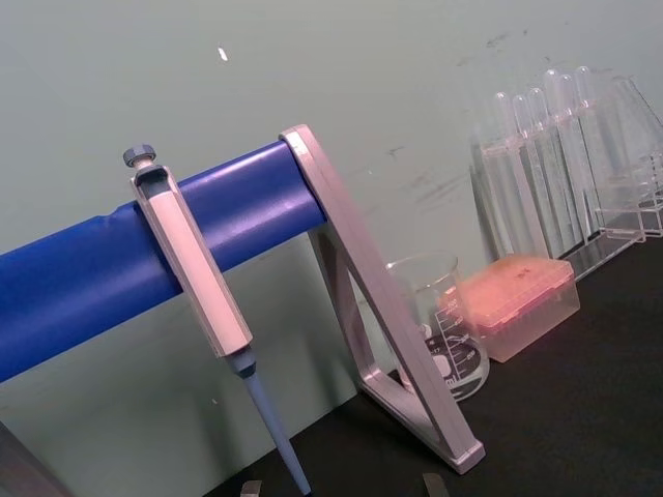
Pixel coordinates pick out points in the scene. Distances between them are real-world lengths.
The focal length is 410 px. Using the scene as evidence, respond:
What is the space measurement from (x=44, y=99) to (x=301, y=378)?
369 mm

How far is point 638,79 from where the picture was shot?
63.2cm

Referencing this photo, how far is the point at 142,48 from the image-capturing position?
38.4 centimetres

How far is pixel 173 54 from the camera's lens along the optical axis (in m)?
0.391

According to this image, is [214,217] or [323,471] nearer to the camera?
[214,217]

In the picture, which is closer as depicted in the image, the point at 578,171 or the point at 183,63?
the point at 183,63

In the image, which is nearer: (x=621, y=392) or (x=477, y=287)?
(x=621, y=392)

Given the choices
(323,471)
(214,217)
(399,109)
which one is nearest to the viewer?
(214,217)

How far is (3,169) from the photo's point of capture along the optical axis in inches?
14.11

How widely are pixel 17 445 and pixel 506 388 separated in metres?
0.413

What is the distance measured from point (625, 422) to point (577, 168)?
1.148 feet

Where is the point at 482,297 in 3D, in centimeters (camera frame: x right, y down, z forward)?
(15.6, 5.8, 42.6)

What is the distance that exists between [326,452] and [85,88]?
41.2cm

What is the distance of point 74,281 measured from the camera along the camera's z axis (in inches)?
9.67

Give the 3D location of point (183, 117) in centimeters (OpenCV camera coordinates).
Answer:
(-14.6, -12.2, 39.8)

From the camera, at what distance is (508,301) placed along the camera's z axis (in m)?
0.400

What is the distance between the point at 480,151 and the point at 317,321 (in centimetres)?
29.9

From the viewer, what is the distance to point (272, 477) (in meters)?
0.396

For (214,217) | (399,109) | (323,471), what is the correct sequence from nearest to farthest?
(214,217), (323,471), (399,109)

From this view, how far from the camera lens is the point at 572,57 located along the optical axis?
1.884 feet

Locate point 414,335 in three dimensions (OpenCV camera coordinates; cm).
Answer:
(5.9, 6.8, 29.7)

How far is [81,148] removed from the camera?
0.373 metres

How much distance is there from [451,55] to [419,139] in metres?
0.114
